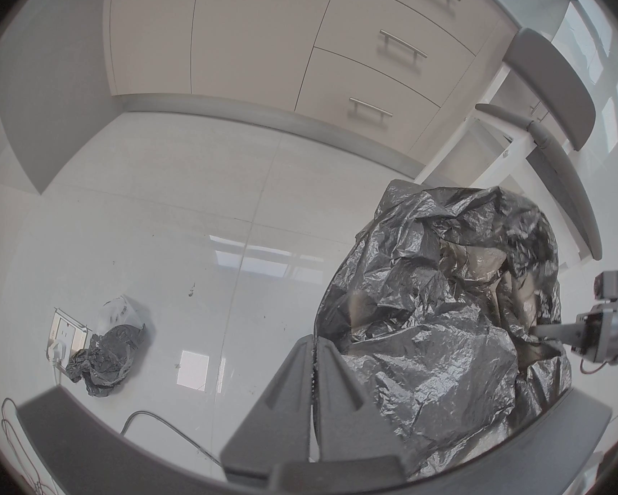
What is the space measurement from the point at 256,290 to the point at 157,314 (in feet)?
0.634

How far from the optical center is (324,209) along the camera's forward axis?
50.7cm

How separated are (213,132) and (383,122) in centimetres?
59.3

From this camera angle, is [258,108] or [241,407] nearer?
[241,407]

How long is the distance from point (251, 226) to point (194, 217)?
0.134 m

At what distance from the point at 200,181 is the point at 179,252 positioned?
0.690 ft

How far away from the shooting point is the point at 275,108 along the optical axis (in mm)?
540

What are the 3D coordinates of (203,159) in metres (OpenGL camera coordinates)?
(-0.314, 0.259, -0.472)

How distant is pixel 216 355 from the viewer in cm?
27.4

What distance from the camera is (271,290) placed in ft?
1.175

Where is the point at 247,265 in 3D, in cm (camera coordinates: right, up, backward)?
(-12.6, -3.7, -37.0)

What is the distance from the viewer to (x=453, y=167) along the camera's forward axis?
621mm

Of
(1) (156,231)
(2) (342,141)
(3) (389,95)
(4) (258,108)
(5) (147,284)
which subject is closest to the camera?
(5) (147,284)

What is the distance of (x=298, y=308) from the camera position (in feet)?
1.171

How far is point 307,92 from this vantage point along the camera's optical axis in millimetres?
477

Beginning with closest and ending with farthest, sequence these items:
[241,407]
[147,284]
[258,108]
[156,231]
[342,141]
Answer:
[241,407], [147,284], [156,231], [258,108], [342,141]

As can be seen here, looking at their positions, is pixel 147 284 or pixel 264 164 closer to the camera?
pixel 147 284

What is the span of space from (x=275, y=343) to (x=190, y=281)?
0.198 meters

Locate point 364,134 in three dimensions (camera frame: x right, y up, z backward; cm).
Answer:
(20.0, 40.4, -58.9)

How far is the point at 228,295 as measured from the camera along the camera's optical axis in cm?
32.9

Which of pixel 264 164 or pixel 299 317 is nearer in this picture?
pixel 299 317

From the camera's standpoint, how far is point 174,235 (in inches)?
13.70

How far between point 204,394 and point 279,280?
0.252 meters
